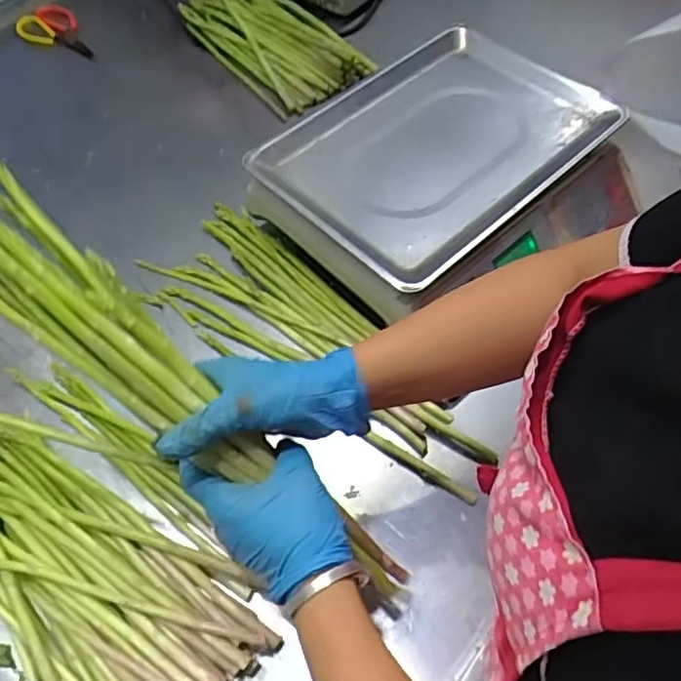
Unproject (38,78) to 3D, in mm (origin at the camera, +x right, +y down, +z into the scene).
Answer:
(-392, -340, 795)

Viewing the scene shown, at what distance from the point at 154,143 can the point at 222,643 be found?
61.1 centimetres

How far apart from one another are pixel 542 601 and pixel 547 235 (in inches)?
17.19

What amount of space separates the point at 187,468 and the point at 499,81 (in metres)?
0.541

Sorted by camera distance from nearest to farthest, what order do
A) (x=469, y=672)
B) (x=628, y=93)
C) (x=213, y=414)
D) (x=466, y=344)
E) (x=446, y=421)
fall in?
(x=213, y=414)
(x=466, y=344)
(x=469, y=672)
(x=446, y=421)
(x=628, y=93)

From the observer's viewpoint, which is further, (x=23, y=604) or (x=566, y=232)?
(x=566, y=232)

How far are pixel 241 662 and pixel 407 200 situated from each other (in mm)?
427

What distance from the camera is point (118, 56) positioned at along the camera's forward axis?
2.942ft

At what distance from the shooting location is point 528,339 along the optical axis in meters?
0.426

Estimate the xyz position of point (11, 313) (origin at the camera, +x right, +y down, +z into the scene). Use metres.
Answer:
(-0.202, -0.016, 0.375)

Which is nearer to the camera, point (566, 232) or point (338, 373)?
point (338, 373)

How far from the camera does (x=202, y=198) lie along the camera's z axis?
0.861 m

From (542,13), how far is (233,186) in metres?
0.712

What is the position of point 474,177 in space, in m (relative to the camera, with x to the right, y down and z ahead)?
(0.133, -0.162, 0.608)

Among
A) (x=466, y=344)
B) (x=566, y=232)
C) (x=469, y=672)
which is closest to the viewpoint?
(x=466, y=344)

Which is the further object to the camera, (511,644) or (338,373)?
(338,373)

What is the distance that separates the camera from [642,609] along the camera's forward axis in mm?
212

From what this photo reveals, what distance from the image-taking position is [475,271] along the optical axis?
583 millimetres

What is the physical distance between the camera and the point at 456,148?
626 mm

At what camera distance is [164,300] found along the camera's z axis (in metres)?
0.667

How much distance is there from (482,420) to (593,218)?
258 millimetres

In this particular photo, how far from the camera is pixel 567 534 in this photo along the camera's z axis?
0.818ft

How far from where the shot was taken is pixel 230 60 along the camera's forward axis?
90.5 centimetres
